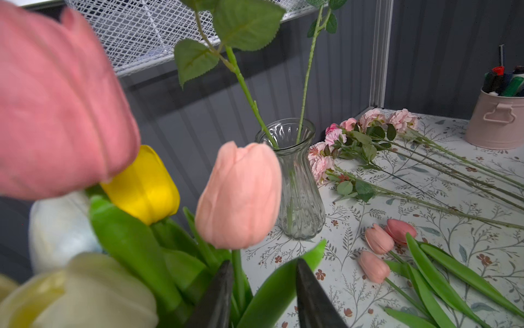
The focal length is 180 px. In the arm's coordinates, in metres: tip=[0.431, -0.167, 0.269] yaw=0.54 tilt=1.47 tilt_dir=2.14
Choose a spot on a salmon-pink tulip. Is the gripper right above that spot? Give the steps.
Salmon-pink tulip: pixel (238, 196)
Spot straight below the gripper: (262, 267)
Gap right in the picture ≈ 0.005 m (measured in the arm's xy plane; from this camera angle, the point appears left of the landing spot)
Gap up in the picture ≈ -0.001 m
Picture right, in the arm's axes = (cos(yaw), sin(yaw)) = (cos(0.54), sin(0.54)) = (0.858, 0.514)
Picture up, in the arm's axes = (-sin(yaw), cos(yaw)) = (-0.514, 0.858)
Move = gap right * picture right + gap up * picture up = 0.005 * (0.858, 0.514) + (-0.001) * (-0.514, 0.858) = (0.005, 0.002) m
New position = tip + move = (0.431, -0.167) + (0.005, 0.002) = (0.436, -0.165) m
Distance to move = sqrt(0.005^2 + 0.002^2) = 0.005 m
Lined up (within 0.02 m)? 0.005 < 0.02, so yes
